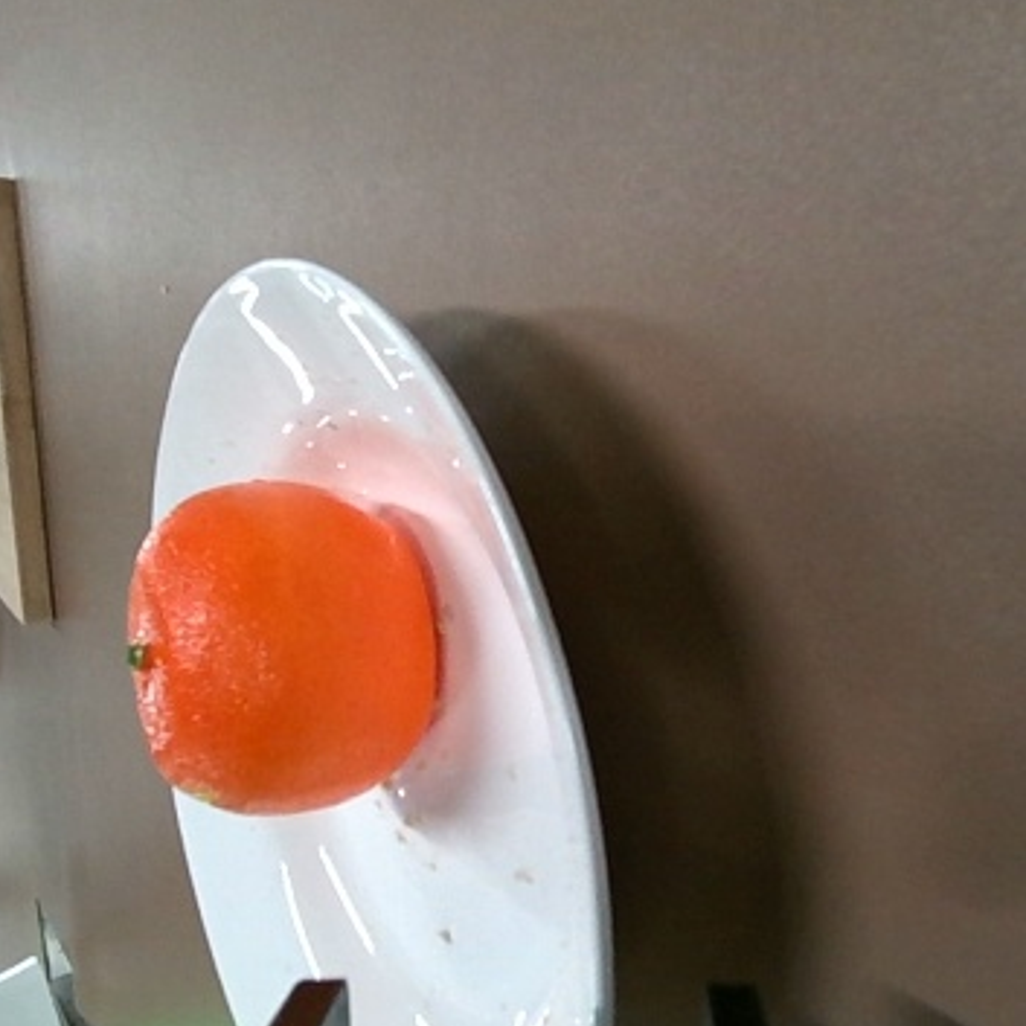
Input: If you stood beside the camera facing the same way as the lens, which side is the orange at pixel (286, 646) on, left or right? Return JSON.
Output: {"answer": "left"}
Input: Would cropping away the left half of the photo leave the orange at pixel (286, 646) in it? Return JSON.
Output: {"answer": "no"}
